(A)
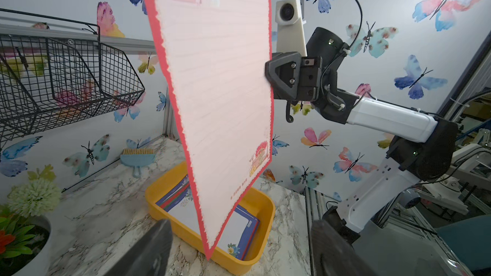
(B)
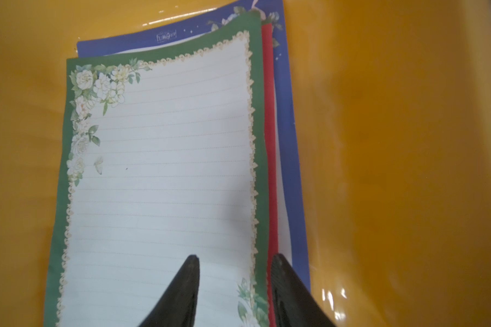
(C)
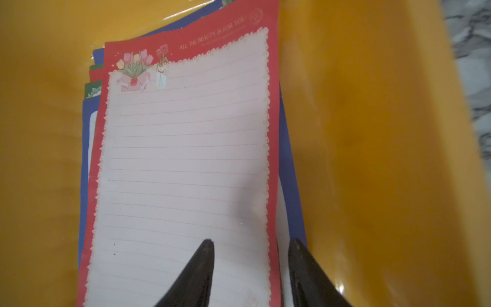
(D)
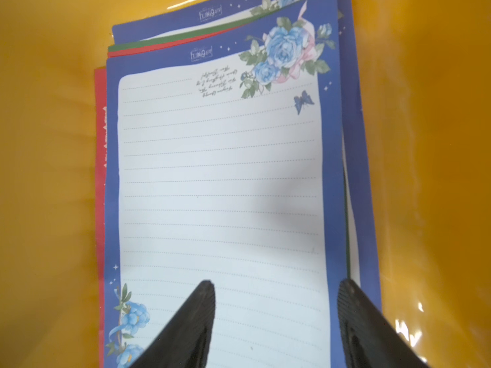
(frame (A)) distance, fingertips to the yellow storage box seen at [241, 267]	0.417 m
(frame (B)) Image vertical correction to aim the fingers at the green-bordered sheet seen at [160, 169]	up
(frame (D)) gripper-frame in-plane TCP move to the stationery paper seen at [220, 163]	left by 0.033 m / up by 0.028 m
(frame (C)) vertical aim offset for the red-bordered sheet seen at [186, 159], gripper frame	up by 0.027 m
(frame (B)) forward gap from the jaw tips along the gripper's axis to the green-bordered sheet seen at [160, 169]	0.055 m
